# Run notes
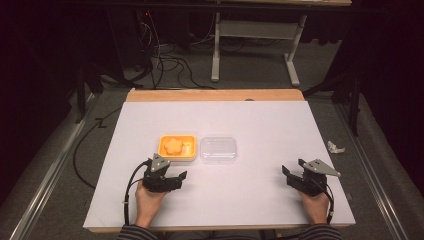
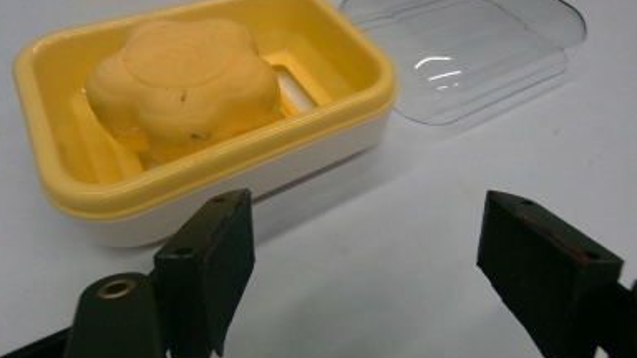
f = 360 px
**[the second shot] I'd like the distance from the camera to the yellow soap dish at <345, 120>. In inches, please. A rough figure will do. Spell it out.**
Five inches.

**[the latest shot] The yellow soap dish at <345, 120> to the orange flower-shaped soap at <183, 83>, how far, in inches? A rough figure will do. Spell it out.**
Two inches.

